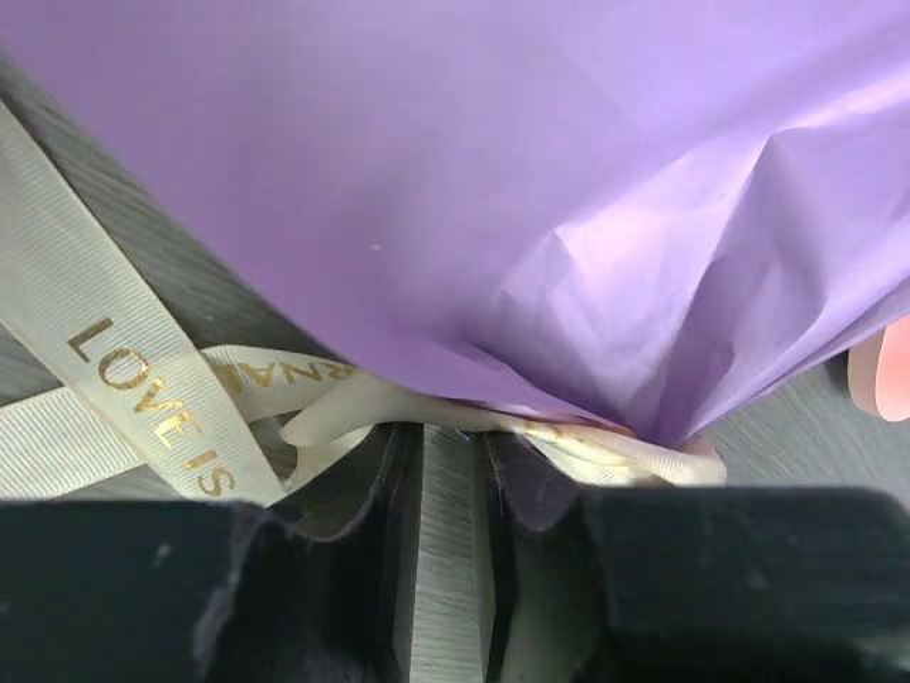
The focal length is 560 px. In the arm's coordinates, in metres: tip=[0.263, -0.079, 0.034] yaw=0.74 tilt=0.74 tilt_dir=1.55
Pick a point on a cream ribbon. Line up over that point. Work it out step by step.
Cream ribbon: at (144, 399)
Going straight down, the gripper lands at: (410, 387)
Gap right in the image ≈ -0.067 m
Gap up in the image ≈ 0.013 m, ignoring height (the point only appears below the landing spot because of the viewpoint)
Image right, in the arm's axes = (cos(yaw), sin(yaw)) = (cos(0.74), sin(0.74)) = (0.738, 0.674)
Image up, in the arm's axes = (-sin(yaw), cos(yaw)) = (-0.674, 0.738)
Move = gap right × image right + gap up × image up = -0.067 × (0.738, 0.674) + 0.013 × (-0.674, 0.738) = (-0.058, -0.036) m
Target = tip + move = (0.263, -0.079) + (-0.058, -0.036) = (0.205, -0.115) m
Distance to move = √((-0.058)² + (-0.036)²) = 0.068 m
Lined up before moving (within 0.02 m)? 0.068 ≥ 0.02, so no
